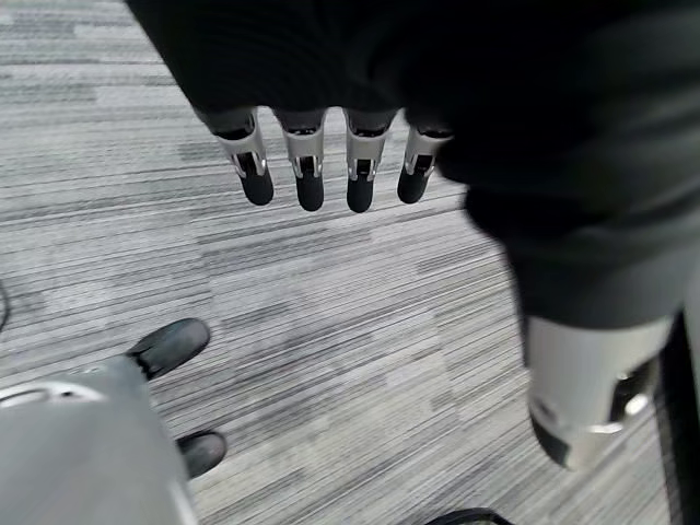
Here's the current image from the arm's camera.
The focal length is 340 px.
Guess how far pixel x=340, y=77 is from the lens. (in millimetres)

69 mm

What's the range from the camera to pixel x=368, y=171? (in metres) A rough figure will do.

0.17 m

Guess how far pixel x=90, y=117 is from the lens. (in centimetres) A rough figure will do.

54 cm

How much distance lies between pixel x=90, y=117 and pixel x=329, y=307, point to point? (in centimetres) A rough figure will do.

50 cm

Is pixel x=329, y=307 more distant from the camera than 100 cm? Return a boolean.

False

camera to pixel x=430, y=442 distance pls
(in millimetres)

765 mm

